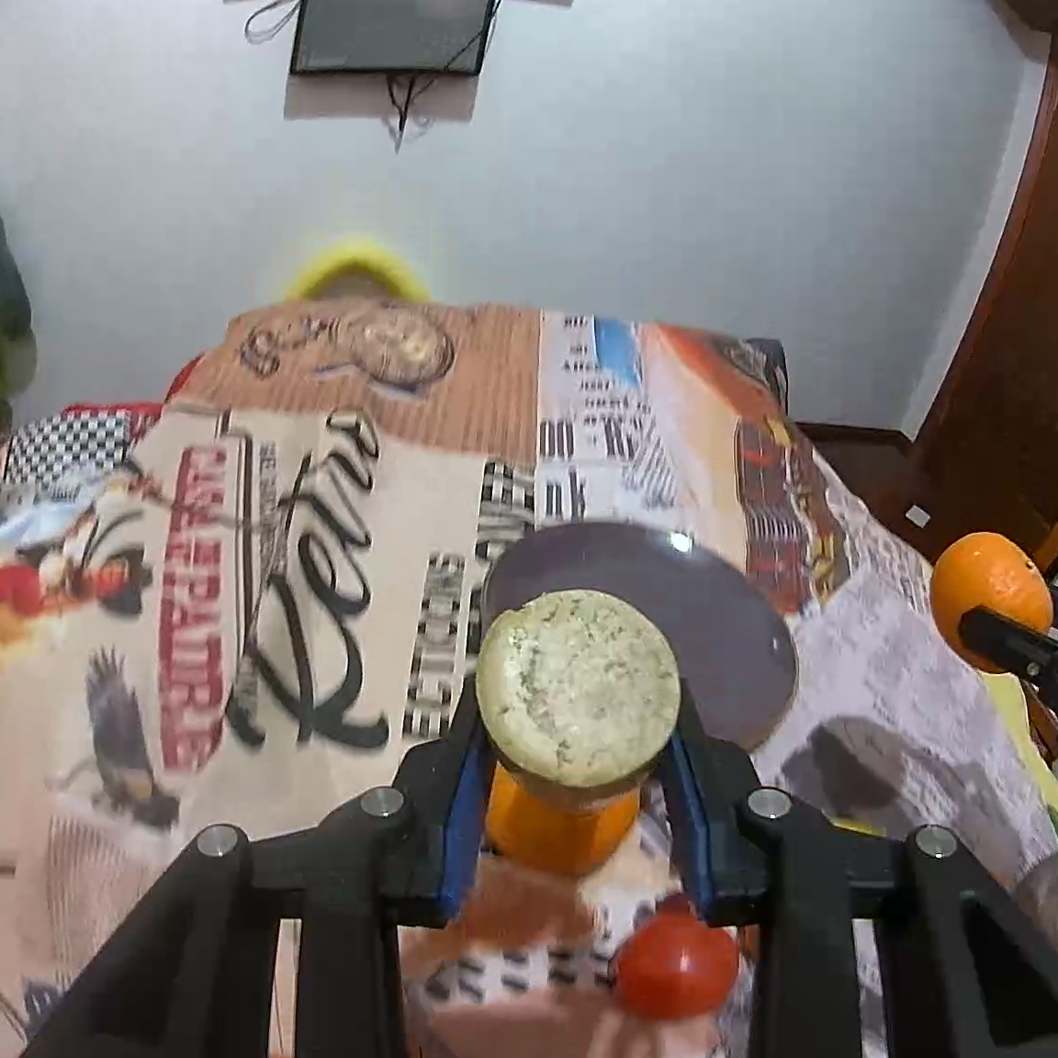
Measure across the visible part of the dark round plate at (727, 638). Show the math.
True size: about 19.3 cm
Edge pixels: (516, 543), (796, 683)
Size in the image = sqrt((796 - 516)^2 + (683 - 543)^2) = 313 px
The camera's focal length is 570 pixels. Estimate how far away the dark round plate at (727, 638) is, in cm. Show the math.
Distance from the camera = focal length * true size / size in the image = 570 * 19.3 / 313 = 35.1 cm
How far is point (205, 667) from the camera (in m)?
0.25
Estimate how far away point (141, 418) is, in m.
0.57
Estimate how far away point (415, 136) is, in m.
0.94
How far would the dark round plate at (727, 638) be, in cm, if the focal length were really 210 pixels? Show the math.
Distance from the camera = focal length * true size / size in the image = 210 * 19.3 / 313 = 12.9 cm
